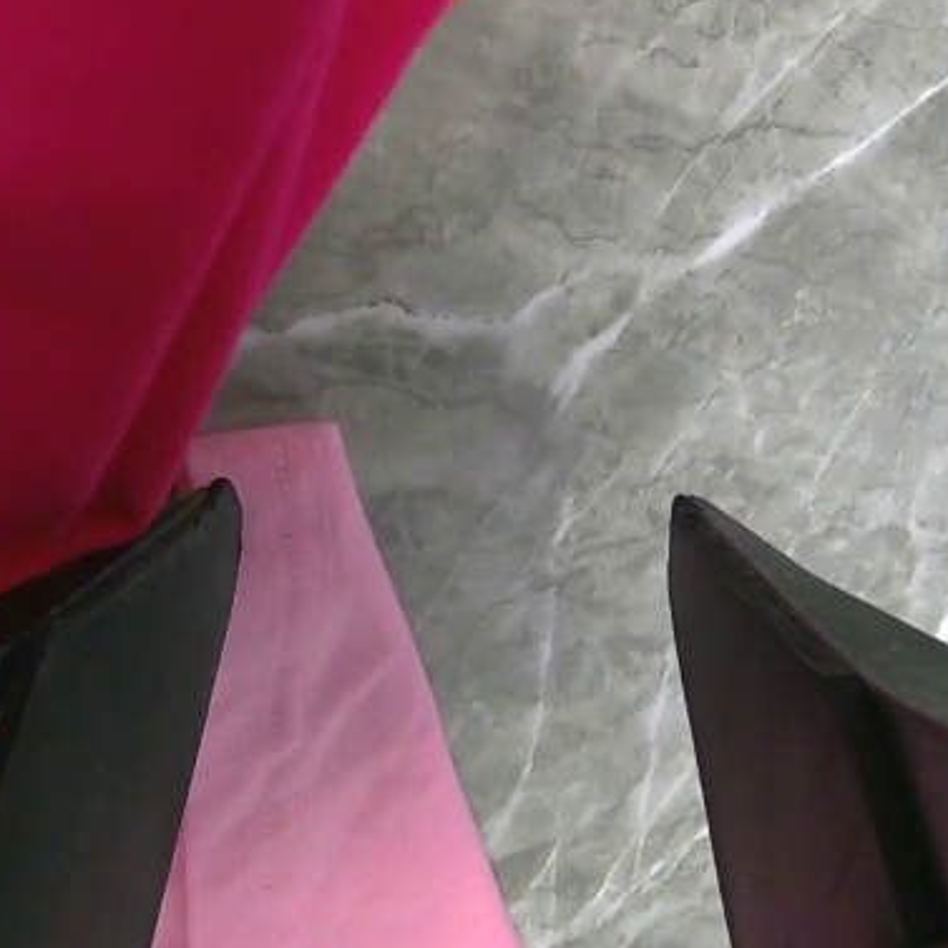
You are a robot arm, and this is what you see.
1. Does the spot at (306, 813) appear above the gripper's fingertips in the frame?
No
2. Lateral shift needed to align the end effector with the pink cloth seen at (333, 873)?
Left 2.5 centimetres
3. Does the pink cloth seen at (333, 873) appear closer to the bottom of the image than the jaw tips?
Yes
